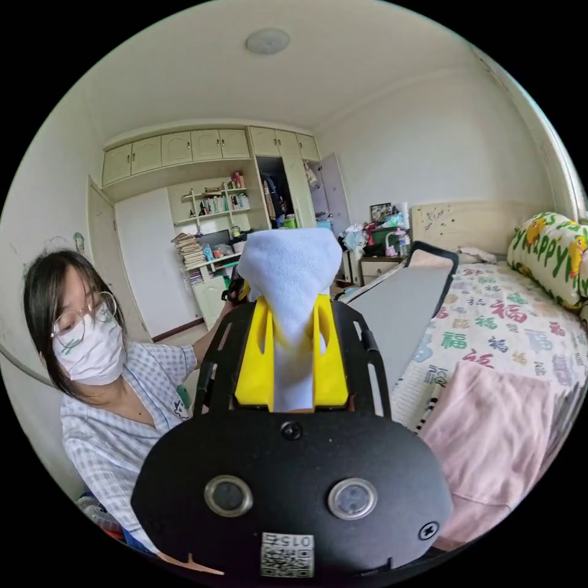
**Question:** Find the depth of the surface at (250, 149).
1) 215 centimetres
2) 413 centimetres
**Answer:** 1

**Question:** Estimate how far the surface at (147, 236) lies from the surface at (297, 155) in the physical scene.
1) 2297 centimetres
2) 588 centimetres
3) 298 centimetres
4) 1163 centimetres
**Answer:** 3

**Question:** So how far away from us is the surface at (367, 427) in this picture?
1) 4 centimetres
2) 3 centimetres
**Answer:** 1

**Question:** Please identify which of the surface at (297, 155) and the surface at (250, 443) is nearest the camera.
1) the surface at (250, 443)
2) the surface at (297, 155)
**Answer:** 1

**Question:** Depth to the surface at (227, 148), please.
1) 201 centimetres
2) 48 centimetres
3) 77 centimetres
4) 124 centimetres
**Answer:** 1

**Question:** How far apart are the surface at (367, 427) and the surface at (227, 148) in real space, point to point?
1) 192 centimetres
2) 327 centimetres
3) 113 centimetres
4) 557 centimetres
**Answer:** 2

**Question:** Estimate how far from the lens the surface at (147, 301) is.
1) 228 centimetres
2) 110 centimetres
**Answer:** 1

